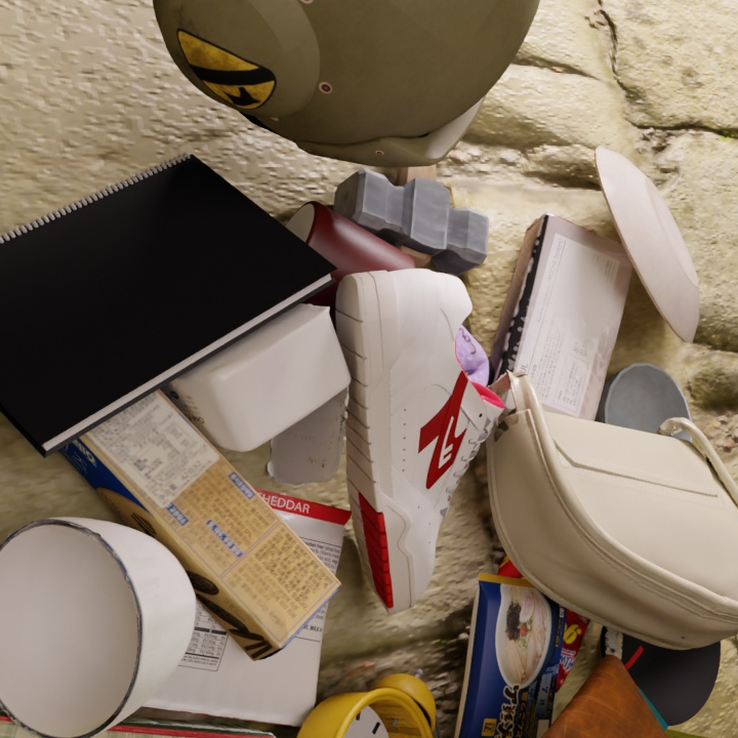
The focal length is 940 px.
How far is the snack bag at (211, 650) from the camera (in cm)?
60.3
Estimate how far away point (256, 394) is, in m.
0.555
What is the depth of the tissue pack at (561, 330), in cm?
78.4
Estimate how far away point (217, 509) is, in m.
0.532
